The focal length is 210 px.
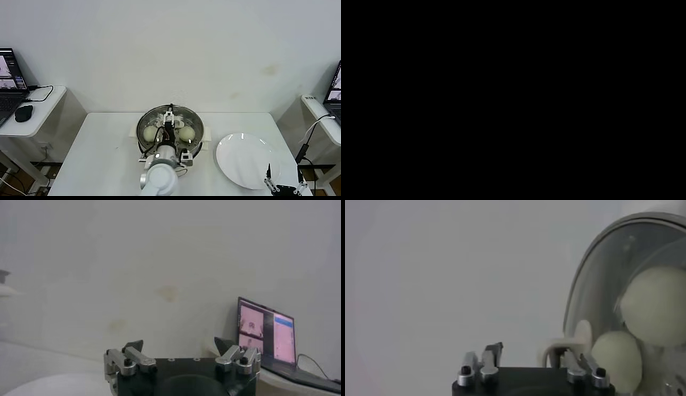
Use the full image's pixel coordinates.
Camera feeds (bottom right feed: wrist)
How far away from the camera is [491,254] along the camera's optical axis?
1.600 feet

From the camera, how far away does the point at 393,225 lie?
18.61 inches

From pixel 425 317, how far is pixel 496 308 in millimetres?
168

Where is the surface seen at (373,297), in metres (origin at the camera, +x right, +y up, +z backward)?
(-0.332, 0.001, -0.482)

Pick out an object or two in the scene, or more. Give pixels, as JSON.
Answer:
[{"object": "steamed baozi", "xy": [663, 306]}, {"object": "glass lid", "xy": [594, 276]}]

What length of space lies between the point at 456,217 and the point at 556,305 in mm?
312

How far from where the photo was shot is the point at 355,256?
477mm

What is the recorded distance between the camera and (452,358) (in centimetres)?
48.8

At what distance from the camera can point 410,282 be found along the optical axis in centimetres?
48.4

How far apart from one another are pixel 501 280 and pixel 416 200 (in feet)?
0.877

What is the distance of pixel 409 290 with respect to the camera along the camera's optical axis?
0.484 meters

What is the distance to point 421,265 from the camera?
48.4 cm

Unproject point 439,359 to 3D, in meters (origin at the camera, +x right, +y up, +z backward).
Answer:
(-0.180, -0.146, -0.487)

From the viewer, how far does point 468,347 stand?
490 millimetres

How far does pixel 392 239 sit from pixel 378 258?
57mm
